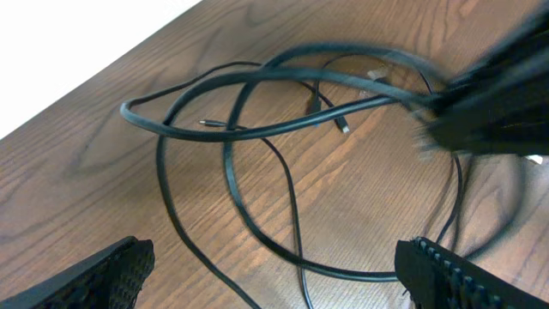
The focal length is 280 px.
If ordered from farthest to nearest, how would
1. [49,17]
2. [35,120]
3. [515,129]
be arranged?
[35,120] > [49,17] > [515,129]

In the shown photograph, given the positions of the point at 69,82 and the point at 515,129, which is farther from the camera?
the point at 69,82

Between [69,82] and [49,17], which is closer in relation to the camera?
[49,17]

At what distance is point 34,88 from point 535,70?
0.466 m

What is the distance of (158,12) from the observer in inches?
16.31

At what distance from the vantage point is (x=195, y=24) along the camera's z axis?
44.2cm

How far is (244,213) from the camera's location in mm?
339

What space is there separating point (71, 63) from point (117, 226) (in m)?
0.223

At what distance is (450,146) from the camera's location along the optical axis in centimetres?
11.2

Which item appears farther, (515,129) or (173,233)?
(173,233)

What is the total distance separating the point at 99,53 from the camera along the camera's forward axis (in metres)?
0.384

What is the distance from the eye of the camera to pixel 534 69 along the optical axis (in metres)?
0.076

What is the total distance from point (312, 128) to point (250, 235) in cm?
16.6

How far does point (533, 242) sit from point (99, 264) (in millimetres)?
473

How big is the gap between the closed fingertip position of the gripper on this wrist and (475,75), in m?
0.093

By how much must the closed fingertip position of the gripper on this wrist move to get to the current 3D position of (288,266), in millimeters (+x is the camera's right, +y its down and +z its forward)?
(15, 95, 226)

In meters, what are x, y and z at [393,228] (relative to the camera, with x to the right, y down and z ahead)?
(0.145, 0.092, 0.345)

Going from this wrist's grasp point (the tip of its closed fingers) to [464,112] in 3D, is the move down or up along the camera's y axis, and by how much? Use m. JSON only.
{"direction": "up", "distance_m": 0.048}

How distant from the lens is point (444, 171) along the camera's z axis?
37.8 cm

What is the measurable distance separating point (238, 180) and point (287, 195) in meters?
0.064

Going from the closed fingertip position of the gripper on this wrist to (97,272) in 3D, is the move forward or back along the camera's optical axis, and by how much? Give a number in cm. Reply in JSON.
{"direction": "back", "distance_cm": 2.8}

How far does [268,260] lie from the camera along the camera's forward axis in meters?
0.322

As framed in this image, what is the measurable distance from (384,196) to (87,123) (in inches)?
15.87

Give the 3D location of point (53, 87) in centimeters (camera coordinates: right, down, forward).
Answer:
(-29.4, -8.8, 36.4)

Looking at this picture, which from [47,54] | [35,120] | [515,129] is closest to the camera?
[515,129]

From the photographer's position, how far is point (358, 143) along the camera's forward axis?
1.262 ft

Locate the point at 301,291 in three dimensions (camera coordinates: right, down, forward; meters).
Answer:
(0.028, 0.154, 0.312)
